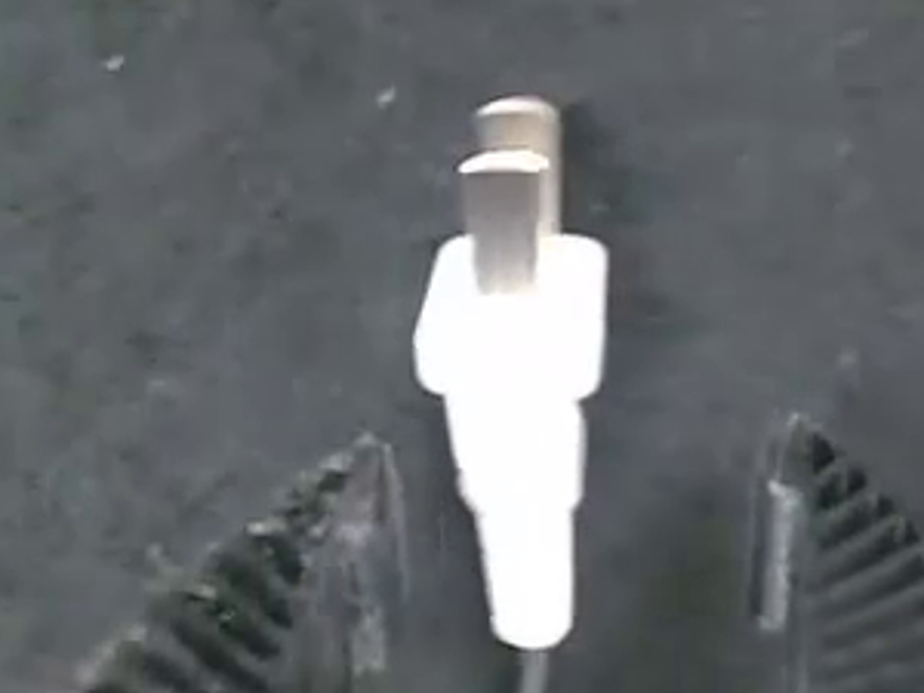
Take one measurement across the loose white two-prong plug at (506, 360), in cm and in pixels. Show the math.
Real size ≈ 4.4 cm
Opposite edges: (483, 560), (538, 98)
Size in the image = √((538 − 483)² + (560 − 98)²) = 465 px
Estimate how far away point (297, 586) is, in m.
0.11
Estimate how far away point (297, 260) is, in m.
0.13
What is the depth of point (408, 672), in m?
0.14
